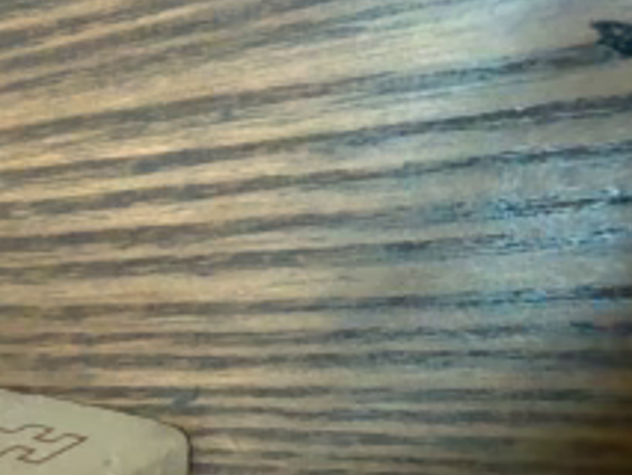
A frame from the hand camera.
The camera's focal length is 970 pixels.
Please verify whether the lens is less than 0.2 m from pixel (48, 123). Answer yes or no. yes
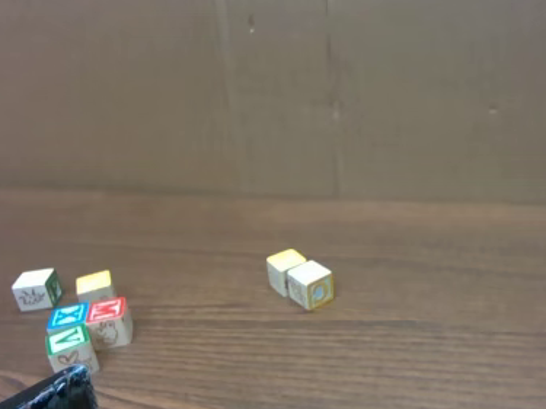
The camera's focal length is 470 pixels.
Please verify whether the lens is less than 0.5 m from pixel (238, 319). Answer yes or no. yes
